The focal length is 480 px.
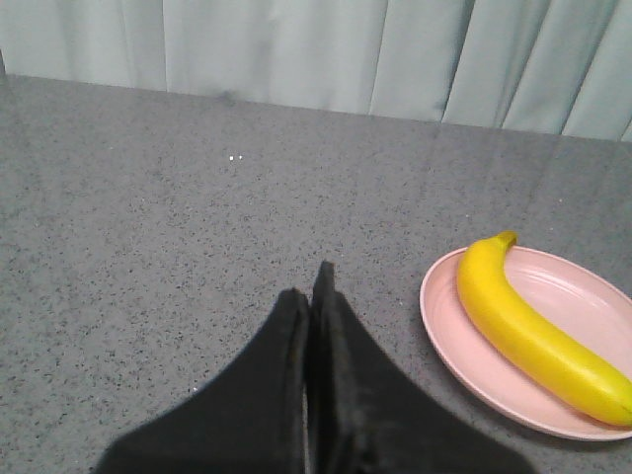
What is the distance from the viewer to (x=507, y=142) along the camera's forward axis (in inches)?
28.88

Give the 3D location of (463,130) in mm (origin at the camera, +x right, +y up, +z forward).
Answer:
(227, 130, 752)

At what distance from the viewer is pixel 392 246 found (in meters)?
0.50

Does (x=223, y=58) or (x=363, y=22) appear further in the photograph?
(x=223, y=58)

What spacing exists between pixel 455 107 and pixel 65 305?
1.956 ft

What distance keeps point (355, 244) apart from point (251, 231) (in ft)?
0.36

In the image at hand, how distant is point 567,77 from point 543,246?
0.33 m

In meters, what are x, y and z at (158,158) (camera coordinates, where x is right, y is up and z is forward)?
(-0.198, 0.070, 0.606)

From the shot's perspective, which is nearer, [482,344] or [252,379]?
[252,379]

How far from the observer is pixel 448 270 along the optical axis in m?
0.46

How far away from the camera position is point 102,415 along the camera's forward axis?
33.0cm

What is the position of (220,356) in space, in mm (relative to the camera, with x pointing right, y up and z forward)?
(-74, -110, 375)

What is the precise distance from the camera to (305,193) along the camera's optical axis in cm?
57.2

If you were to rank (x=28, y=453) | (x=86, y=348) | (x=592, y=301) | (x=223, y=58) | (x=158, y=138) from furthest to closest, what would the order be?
(x=223, y=58)
(x=158, y=138)
(x=592, y=301)
(x=86, y=348)
(x=28, y=453)

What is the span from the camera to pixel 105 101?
723 millimetres

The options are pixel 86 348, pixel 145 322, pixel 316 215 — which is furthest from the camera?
pixel 316 215

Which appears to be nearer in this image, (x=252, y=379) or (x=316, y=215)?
(x=252, y=379)

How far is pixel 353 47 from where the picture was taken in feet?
2.32

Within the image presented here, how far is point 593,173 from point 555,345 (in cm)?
41.0

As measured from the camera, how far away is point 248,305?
42.1 cm

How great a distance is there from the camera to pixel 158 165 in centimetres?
59.3

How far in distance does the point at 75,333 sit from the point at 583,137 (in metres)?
0.76

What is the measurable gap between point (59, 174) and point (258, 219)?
9.44 inches
